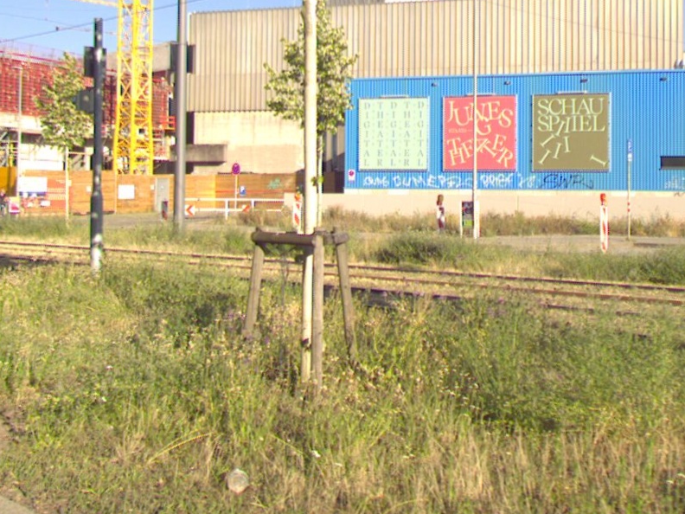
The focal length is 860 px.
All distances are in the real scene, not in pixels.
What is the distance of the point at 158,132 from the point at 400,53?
23.9 m

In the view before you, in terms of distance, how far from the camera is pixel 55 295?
9.51 meters

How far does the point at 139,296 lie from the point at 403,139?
43.7 meters

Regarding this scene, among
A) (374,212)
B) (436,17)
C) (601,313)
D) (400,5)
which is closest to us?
(601,313)

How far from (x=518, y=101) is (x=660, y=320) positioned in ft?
137

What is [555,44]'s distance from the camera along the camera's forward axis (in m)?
67.7

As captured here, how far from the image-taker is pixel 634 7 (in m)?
65.7

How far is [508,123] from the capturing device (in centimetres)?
4989

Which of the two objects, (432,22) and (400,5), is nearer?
(432,22)

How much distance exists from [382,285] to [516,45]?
194 ft

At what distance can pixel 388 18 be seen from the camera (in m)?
71.6

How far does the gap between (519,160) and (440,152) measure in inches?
186

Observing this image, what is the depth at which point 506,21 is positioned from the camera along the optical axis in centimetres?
6870

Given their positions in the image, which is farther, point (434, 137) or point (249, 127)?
point (249, 127)

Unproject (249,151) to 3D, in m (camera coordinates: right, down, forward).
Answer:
(-8.22, -9.06, 76.36)

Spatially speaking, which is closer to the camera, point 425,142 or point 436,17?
point 425,142

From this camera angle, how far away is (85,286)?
32.6 ft

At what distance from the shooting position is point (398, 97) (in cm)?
5182

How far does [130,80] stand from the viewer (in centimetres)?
7840

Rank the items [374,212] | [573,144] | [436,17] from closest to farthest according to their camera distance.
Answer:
[374,212]
[573,144]
[436,17]

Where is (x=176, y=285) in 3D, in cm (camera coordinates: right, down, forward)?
(-178, 29, 947)

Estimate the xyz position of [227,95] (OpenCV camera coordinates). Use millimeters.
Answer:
(-10206, -14041, 76496)

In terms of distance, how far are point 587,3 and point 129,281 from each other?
208ft
